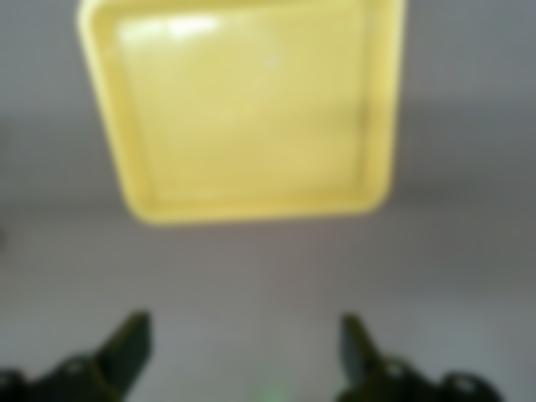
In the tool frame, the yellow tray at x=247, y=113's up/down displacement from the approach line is 139 mm up.
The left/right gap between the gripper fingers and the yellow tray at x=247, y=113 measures 14 mm to the left.
